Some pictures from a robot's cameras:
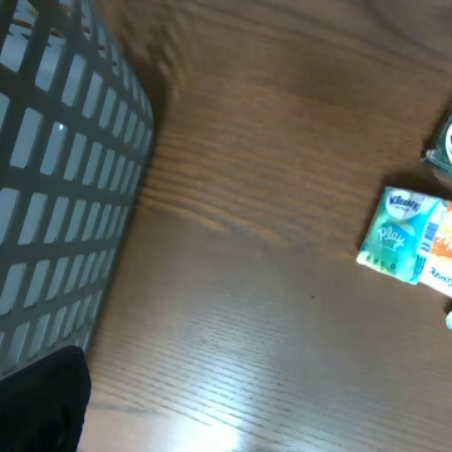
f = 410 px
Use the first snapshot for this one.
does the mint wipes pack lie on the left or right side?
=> right
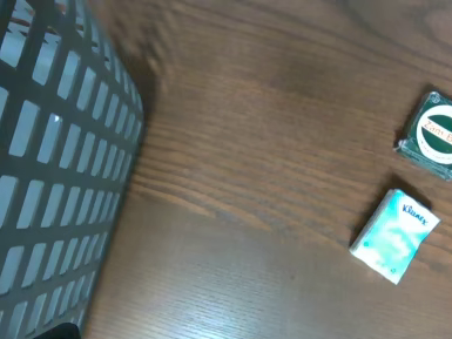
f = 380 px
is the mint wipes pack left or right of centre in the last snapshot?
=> right
